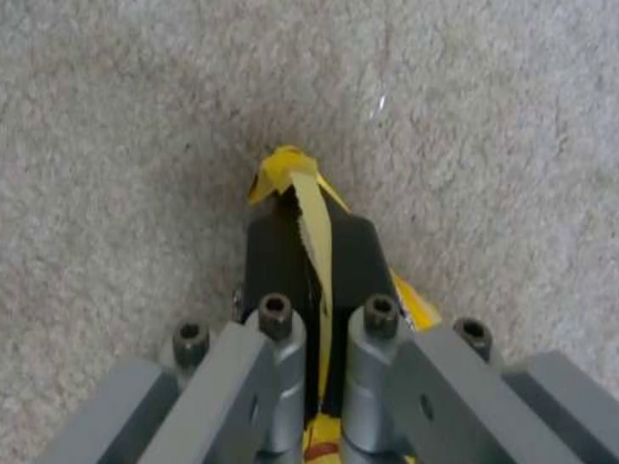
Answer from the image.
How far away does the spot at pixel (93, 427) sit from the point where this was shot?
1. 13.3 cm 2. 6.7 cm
2

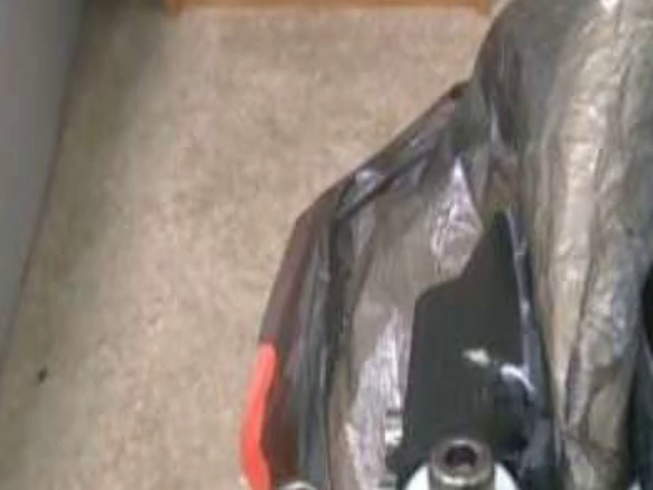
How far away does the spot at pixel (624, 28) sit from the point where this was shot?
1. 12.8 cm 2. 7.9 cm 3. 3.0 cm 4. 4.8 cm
1

